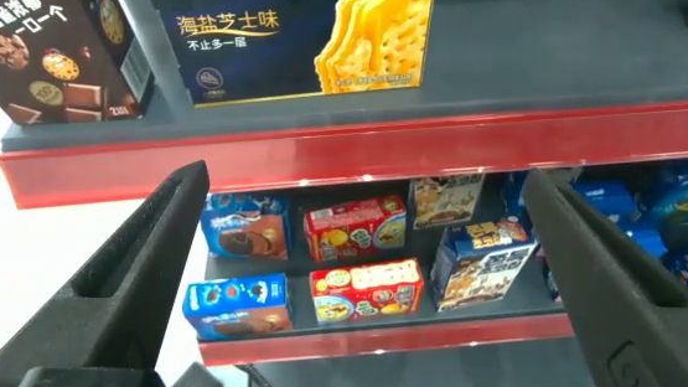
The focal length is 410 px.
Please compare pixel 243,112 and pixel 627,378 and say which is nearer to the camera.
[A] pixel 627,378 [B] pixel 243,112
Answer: A
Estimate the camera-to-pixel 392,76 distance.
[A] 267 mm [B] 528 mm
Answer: A
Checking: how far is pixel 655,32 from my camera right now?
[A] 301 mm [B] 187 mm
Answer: A
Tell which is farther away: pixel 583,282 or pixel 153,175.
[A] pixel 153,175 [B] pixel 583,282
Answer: A
